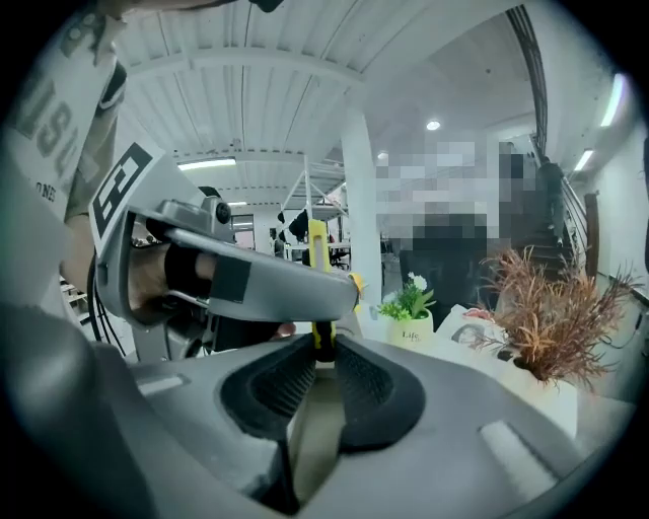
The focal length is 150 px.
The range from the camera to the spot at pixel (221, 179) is 323.7 centimetres.
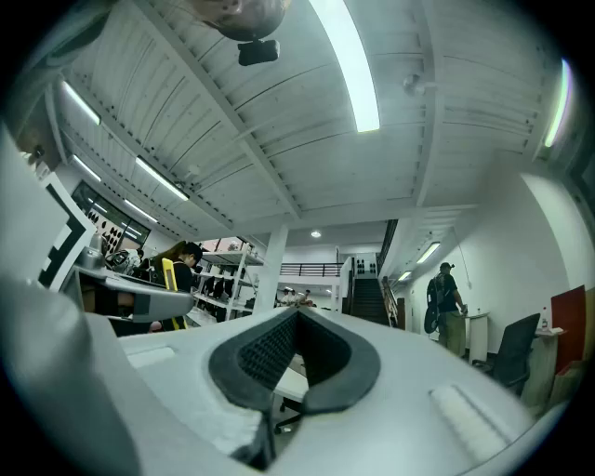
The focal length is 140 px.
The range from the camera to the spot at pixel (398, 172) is 159.8 centimetres.
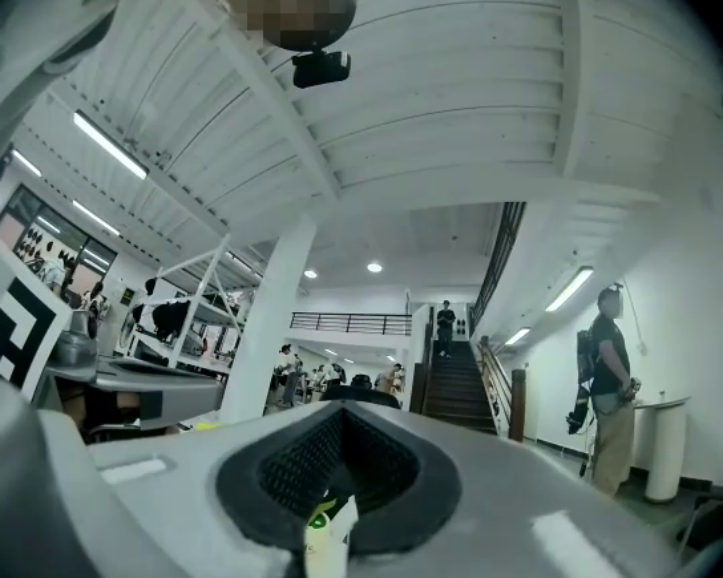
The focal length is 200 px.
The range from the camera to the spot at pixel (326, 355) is 508.3 centimetres.
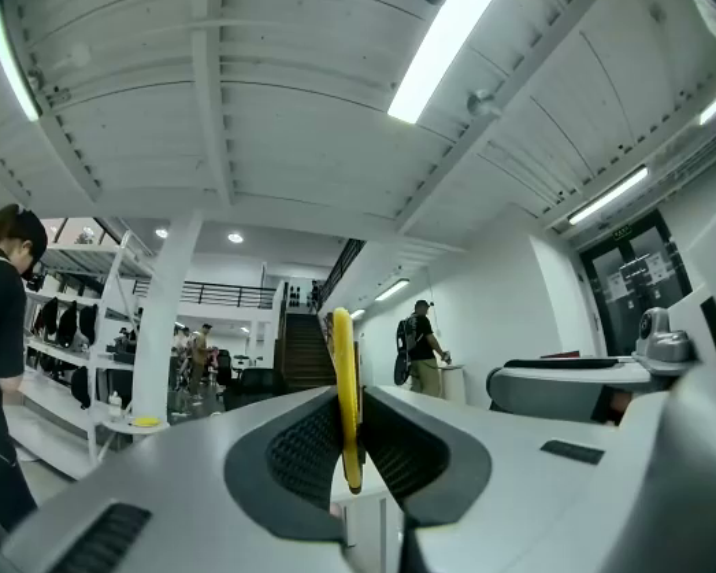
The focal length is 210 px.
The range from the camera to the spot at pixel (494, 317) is 247.5 centimetres.
